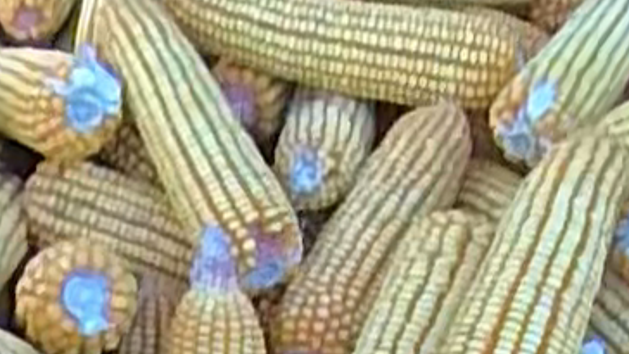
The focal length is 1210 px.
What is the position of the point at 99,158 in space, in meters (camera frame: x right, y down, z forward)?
(-0.127, -0.011, 0.711)

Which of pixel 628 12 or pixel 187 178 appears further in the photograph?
pixel 628 12

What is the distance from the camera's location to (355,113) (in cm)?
72.0

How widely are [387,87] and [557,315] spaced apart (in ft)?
0.746

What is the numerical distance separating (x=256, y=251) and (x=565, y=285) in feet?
0.525

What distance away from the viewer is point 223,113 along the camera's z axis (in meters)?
0.664

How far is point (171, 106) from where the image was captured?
2.128 ft

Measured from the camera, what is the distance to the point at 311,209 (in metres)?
0.666

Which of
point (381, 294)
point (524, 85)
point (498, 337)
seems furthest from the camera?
point (524, 85)

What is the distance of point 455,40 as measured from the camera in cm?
69.7

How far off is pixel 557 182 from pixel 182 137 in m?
0.196

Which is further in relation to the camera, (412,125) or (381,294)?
(412,125)

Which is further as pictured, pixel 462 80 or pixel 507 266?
pixel 462 80

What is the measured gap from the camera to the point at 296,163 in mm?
653

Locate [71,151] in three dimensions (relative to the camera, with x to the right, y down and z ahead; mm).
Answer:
(-136, -14, 677)

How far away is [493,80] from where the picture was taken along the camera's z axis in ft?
2.322

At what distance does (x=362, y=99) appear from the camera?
0.727 m

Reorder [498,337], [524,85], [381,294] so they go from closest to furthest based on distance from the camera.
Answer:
[498,337], [381,294], [524,85]

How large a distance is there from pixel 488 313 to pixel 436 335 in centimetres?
3.1

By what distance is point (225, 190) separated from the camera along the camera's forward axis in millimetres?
628

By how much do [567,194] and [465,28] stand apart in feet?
0.512

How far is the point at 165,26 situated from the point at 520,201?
247 millimetres

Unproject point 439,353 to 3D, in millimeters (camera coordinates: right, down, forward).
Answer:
(56, 79, 542)
